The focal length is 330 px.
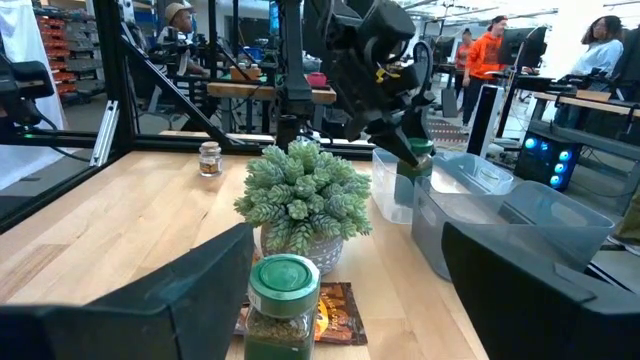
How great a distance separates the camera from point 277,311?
0.618 ft

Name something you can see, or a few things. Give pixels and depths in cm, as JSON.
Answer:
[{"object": "held jar", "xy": [418, 151], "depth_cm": 48.2}]

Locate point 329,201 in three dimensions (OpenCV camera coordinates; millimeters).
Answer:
(9, 19, 321)

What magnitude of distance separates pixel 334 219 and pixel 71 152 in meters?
0.694

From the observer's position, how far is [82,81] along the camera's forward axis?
421.8 cm

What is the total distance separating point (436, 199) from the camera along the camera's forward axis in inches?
18.24

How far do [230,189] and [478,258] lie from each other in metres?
0.537

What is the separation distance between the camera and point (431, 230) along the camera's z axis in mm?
399

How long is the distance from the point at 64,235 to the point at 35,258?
0.050 m

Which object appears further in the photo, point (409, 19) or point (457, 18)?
point (457, 18)

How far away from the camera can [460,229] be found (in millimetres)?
97

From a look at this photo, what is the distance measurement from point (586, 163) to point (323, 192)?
189.55 inches

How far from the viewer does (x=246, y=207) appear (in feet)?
1.128

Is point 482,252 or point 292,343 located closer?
point 482,252

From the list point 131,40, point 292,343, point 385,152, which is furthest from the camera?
point 131,40

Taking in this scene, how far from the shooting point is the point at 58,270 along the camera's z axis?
0.347m

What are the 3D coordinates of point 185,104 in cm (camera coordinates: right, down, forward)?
(-30.6, -17.6, 73.3)

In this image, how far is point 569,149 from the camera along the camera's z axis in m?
3.390
